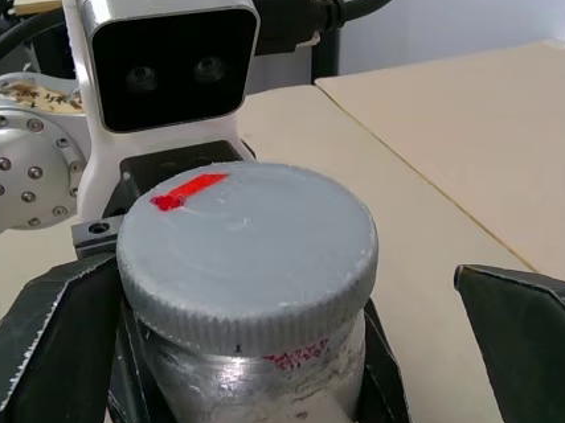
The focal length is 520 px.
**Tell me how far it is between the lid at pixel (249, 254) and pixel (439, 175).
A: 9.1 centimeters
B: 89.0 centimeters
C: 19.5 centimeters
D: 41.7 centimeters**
D

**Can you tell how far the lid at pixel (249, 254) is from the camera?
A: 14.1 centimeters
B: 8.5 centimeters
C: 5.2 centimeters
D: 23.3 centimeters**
B

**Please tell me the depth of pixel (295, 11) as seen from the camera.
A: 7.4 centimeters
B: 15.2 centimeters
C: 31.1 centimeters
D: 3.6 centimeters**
B

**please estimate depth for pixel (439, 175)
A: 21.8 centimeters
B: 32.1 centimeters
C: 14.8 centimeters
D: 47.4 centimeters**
D

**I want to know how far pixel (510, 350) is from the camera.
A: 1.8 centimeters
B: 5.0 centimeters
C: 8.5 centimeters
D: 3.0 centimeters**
C

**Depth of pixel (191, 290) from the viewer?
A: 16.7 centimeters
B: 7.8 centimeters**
B

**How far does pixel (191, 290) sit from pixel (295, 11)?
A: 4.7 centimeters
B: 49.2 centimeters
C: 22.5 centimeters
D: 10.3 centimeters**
D

